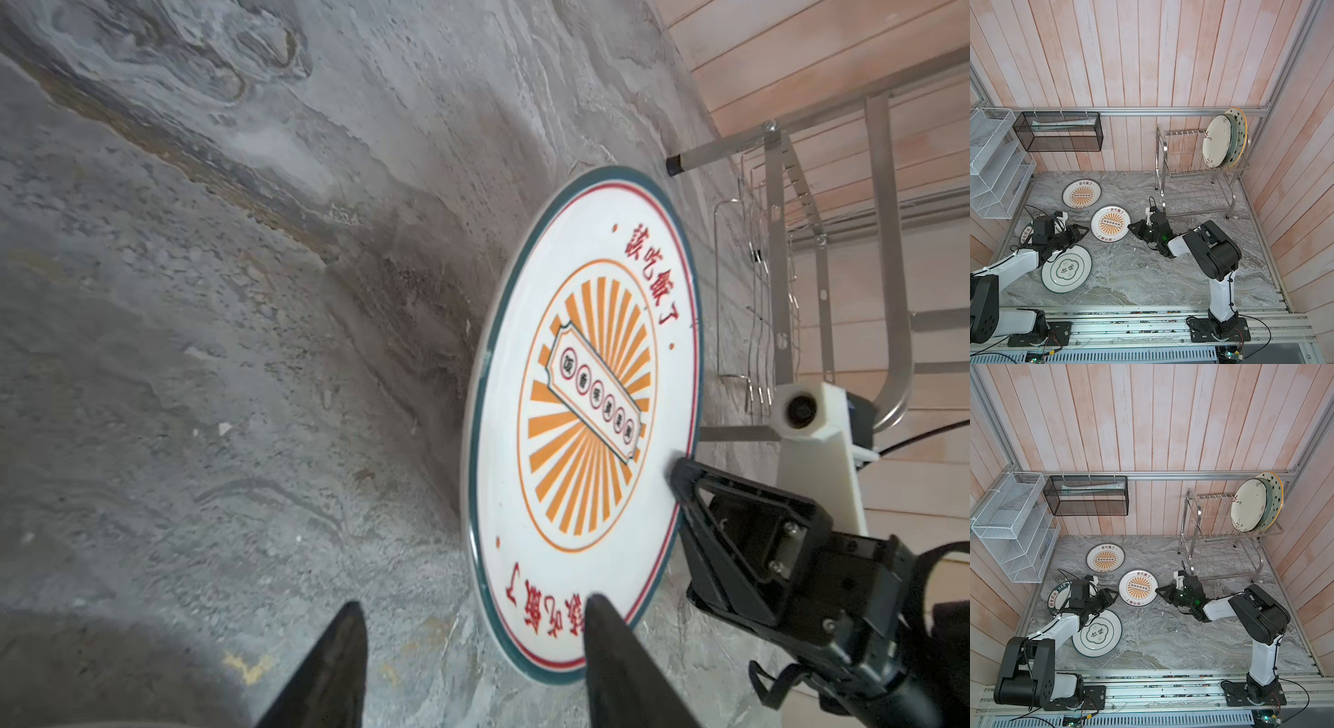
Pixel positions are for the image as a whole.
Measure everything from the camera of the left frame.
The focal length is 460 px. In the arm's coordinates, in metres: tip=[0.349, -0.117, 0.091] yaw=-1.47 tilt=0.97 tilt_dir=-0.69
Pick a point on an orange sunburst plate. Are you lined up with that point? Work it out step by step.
Orange sunburst plate: pixel (584, 400)
Going straight down, the gripper lands at: (295, 561)
Error right in the image ≈ 0.088 m
Error up in the image ≈ 0.048 m
Image right, in the arm's axes = (cos(yaw), sin(yaw)) = (cos(-1.47), sin(-1.47)) = (0.101, -0.995)
Image up, in the arm's axes = (-sin(yaw), cos(yaw)) = (0.995, 0.101)
Move = error right × image right + error up × image up = 0.088 × (0.101, -0.995) + 0.048 × (0.995, 0.101) = (0.057, -0.083) m
New position = tip + move = (0.349, -0.117) + (0.057, -0.083) = (0.406, -0.200) m
Length of the move = √(0.057² + (-0.083)²) = 0.101 m
Lined up (within 0.02 m)? 0.101 ≥ 0.02, so no
